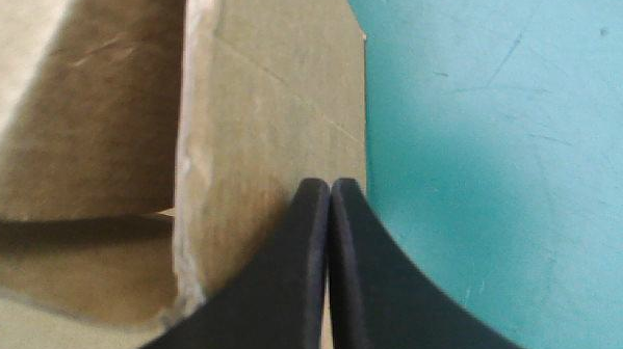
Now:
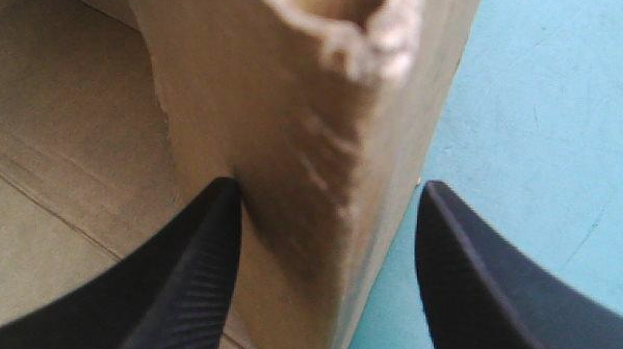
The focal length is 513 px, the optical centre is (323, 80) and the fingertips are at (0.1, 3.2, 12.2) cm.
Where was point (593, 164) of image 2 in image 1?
out of view
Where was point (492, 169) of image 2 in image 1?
[424, 8]
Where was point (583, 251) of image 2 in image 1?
[506, 67]
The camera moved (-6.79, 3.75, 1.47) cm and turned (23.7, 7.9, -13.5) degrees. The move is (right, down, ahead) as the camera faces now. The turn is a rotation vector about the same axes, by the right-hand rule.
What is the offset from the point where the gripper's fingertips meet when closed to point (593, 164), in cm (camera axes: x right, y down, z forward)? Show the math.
In image 1: out of view, so can't triangulate
Estimated depth ≈ 23.5 cm
Right of the camera ≈ 12.2 cm
Down from the camera ≈ 3.8 cm
From the fingertips = (right, down, depth) - fingertips = (12.2, 3.8, 23.5) - (0.1, 3.2, 12.2) = (12.1, 0.6, 11.3) cm
Would closing now pinch that exact spot? no
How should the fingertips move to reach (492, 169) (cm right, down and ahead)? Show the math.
In image 1: (424, 8)
Lens distortion: small
Corrected for the turn = (424, 8) rotated by (-23.7, -7.9, 13.5) degrees = (343, 240)
Parallax in x = 343 - 492 = -149 px
Pixels from centre = 343 - 323 = 20 px
Depth = (focal length × move right - pixels from centre × move ahead) / parallax = (513 × (-6.79) - 20 × 1.47) / (-149) = (-3483.27 - 29.4) / (-149) = -3512.67 / (-149) = 23.6 cm
Right of the camera = (x - centre x) × depth / focal length = (492 - 323) × 23.6 / 513 = 7.8 cm
Down from the camera = (y - centre y) × depth / focal length = (169 - 80) × 23.6 / 513 = 4.1 cm
From the fingertips = (right, down, depth) - fingertips = (7.8, 4.1, 23.6) - (0.1, 3.2, 12.2) = (7.7, 0.9, 11.4) cm
Would closing now pinch that exact spot? no
